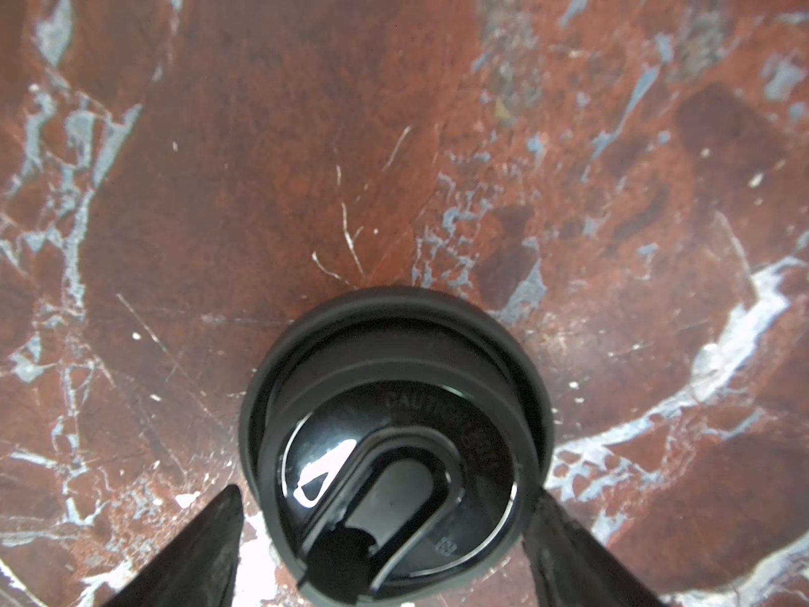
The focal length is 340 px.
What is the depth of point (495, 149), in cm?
8.1
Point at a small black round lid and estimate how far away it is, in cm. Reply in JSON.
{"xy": [396, 437], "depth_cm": 8.1}
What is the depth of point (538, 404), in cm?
9.4
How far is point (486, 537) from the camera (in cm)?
9.1
